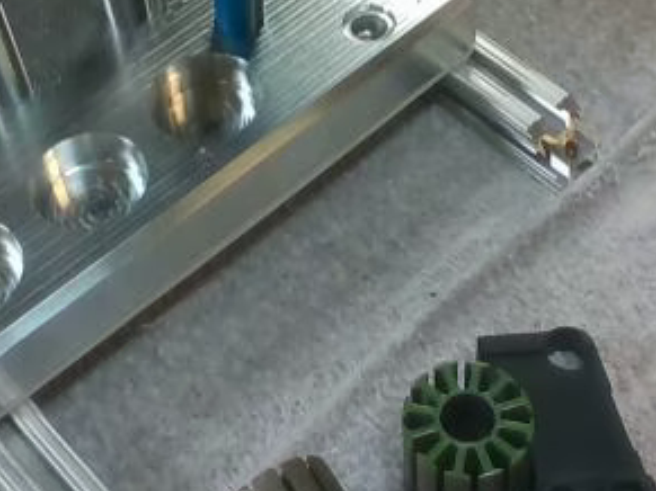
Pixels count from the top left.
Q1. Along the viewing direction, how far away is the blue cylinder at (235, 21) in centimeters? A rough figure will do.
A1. roughly 49 centimeters

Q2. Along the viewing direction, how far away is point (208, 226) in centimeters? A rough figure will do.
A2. roughly 47 centimeters

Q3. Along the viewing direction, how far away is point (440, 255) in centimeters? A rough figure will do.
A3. roughly 51 centimeters

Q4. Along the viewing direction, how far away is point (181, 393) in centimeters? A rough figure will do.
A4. roughly 48 centimeters

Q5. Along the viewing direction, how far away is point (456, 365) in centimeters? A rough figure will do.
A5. roughly 44 centimeters

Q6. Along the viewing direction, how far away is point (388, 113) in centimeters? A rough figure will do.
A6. roughly 51 centimeters

